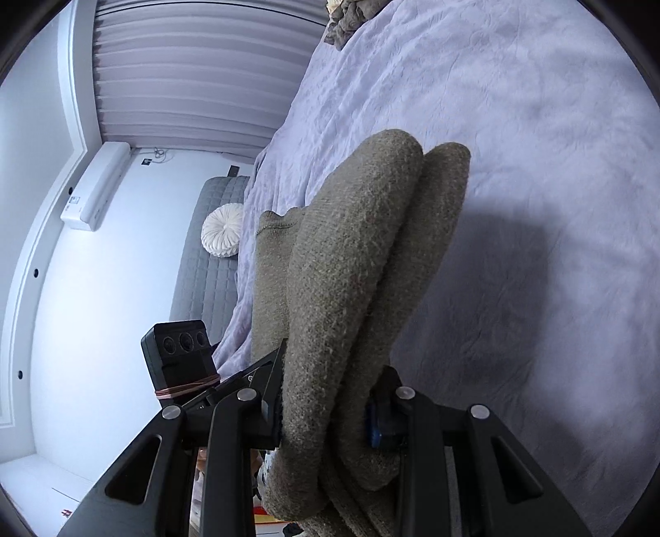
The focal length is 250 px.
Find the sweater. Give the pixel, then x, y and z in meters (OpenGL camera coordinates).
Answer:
(351, 269), at (0.007, 0.004, -0.069)

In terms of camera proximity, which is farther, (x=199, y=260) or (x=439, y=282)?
(x=199, y=260)

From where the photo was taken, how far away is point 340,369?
0.071 metres

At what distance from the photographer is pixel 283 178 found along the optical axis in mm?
1029

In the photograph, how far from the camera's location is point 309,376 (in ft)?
0.228

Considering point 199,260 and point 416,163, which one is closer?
point 416,163

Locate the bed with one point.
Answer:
(536, 165)

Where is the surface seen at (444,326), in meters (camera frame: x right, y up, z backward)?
(0.090, -0.034, -0.176)

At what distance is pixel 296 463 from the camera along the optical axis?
67 millimetres

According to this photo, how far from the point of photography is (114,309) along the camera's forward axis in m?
1.275

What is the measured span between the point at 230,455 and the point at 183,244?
1.923 metres

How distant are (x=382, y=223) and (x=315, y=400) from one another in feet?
0.178

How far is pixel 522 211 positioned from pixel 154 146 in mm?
2774

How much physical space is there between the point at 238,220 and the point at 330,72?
1037 mm

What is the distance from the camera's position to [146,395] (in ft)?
3.846

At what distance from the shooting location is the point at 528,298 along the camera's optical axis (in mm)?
114

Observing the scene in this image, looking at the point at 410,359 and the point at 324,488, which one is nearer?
the point at 324,488

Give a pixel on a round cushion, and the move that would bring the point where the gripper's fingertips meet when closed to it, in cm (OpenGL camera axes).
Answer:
[223, 231], offset (-61.7, 34.0, -130.6)

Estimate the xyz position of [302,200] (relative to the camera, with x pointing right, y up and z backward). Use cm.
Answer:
(-5.9, 21.7, -65.0)

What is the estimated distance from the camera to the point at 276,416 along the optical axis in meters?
0.073
